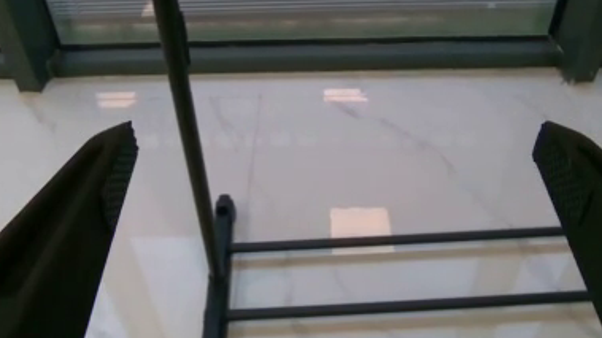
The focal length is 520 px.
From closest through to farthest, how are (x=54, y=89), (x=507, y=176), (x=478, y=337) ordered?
(x=478, y=337) < (x=507, y=176) < (x=54, y=89)

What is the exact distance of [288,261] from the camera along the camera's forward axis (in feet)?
3.136

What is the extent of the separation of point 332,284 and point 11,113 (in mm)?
948

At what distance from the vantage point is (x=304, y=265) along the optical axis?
3.115ft

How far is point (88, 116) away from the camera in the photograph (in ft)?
4.229

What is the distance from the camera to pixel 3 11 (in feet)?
4.028

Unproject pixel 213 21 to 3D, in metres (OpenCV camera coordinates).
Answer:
(-0.246, -0.412, 1.430)

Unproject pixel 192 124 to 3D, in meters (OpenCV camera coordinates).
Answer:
(-0.133, -0.054, 0.633)

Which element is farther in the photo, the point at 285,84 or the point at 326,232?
the point at 285,84

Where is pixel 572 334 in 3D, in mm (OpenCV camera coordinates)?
(435, 265, 845)

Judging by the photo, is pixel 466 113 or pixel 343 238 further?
pixel 466 113

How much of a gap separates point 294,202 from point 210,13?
0.655 m

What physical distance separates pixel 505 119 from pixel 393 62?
1.110 feet

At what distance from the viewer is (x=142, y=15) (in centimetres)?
141.2

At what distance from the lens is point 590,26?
50.84 inches

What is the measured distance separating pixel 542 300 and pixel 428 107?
0.583 meters

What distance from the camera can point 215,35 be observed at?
1456 millimetres

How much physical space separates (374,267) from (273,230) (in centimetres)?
20.4

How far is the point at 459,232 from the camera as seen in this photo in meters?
0.974

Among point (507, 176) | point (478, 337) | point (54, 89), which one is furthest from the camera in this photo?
point (54, 89)

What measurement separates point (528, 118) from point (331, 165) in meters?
0.518

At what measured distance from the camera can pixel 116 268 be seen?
93.2cm

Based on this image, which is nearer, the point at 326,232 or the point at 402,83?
the point at 326,232
